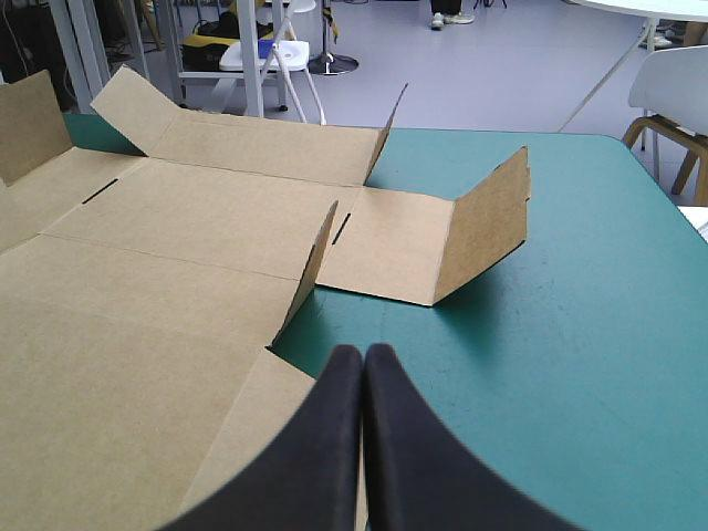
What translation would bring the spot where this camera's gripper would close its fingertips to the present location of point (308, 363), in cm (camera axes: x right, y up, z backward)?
(-3.3, -5.7, -27.1)

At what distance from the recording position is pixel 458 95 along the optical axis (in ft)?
9.89

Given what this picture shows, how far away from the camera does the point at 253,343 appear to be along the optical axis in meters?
0.41

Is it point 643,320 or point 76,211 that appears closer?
point 643,320

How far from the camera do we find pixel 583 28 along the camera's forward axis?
4.41m

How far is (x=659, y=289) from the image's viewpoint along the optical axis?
19.04 inches

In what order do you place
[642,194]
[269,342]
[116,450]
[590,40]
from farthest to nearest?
[590,40]
[642,194]
[269,342]
[116,450]

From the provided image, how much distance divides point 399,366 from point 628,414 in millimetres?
328

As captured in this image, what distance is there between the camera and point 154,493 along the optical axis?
30.4 centimetres

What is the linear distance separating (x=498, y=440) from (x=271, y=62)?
2.13 metres

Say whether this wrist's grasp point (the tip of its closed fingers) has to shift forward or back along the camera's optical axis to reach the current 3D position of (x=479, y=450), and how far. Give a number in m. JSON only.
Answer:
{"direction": "forward", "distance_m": 0.216}

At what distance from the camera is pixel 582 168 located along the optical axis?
2.247 feet

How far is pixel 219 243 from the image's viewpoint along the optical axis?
514 mm

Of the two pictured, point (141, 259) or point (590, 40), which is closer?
point (141, 259)

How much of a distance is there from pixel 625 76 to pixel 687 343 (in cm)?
340.2

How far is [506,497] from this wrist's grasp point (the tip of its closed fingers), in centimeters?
5.8

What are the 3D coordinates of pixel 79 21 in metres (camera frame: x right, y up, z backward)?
(-0.665, 0.531, -1.342)

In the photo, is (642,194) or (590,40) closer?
(642,194)

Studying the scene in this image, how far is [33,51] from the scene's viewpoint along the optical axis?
251.5cm

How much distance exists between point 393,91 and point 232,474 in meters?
2.91

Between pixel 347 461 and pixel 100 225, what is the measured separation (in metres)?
0.52

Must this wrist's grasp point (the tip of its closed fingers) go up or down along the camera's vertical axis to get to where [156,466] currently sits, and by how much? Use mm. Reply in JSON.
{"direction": "down", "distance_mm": 99}

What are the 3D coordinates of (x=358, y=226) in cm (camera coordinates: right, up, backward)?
(0.6, 1.3, -54.9)

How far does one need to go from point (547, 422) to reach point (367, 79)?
9.906 feet

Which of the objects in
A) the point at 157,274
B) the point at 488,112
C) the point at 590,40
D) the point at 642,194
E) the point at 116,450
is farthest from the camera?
the point at 590,40

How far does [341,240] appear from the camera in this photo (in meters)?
0.53

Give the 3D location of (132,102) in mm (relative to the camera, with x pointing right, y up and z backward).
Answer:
(-267, 166, -667)
